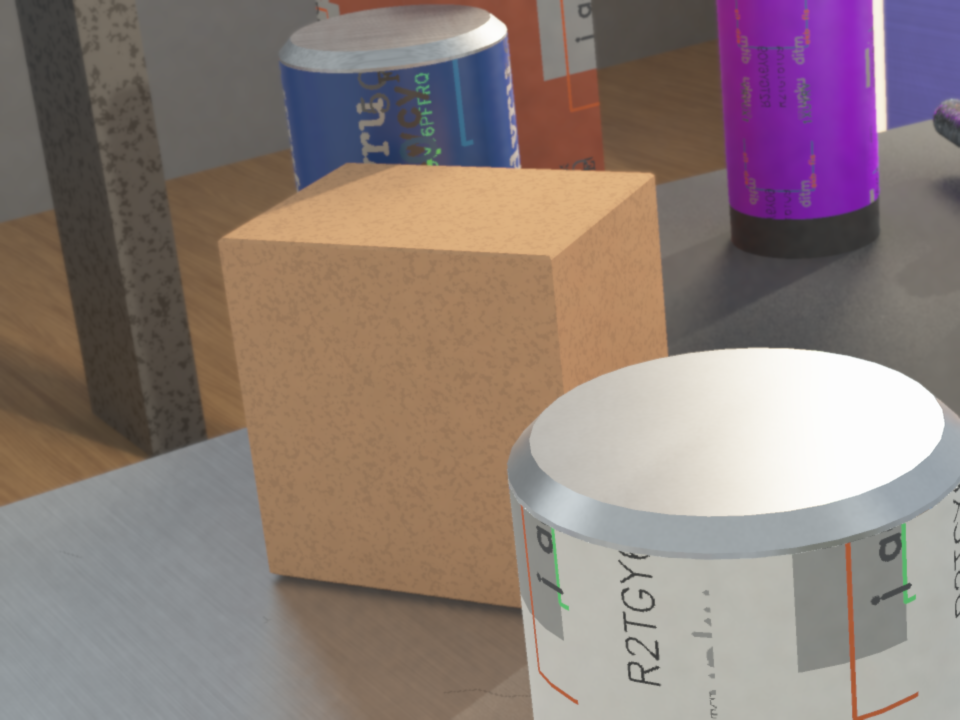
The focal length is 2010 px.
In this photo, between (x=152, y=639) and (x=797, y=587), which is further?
(x=152, y=639)

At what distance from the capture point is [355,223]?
1.637 feet

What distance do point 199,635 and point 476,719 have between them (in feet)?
0.286

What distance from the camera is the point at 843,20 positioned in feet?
2.278

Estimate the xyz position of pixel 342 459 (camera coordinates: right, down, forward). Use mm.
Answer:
(-35, 25, 508)

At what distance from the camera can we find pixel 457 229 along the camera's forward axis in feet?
1.594

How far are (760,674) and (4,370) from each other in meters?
2.971

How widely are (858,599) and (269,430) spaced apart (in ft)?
0.803

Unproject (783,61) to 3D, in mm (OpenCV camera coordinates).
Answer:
(105, -103, 698)

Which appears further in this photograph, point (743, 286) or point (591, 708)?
point (743, 286)

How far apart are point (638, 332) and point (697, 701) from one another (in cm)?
21.8

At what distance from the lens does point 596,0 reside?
14.988ft

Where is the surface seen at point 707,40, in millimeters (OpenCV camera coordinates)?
(539, -756, 4769)

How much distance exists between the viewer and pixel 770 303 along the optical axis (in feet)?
2.245

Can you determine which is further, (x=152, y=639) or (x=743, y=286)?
(x=743, y=286)

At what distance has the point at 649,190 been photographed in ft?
1.678

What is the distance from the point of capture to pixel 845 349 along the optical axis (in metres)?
0.639

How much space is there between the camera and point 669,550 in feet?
0.964

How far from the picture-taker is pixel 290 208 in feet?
1.696

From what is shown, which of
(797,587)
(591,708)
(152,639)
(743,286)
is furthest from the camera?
(743,286)

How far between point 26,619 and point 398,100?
0.560 feet

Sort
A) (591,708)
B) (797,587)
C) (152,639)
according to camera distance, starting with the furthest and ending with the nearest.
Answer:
(152,639) > (591,708) > (797,587)

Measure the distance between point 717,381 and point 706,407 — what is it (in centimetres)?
1.1
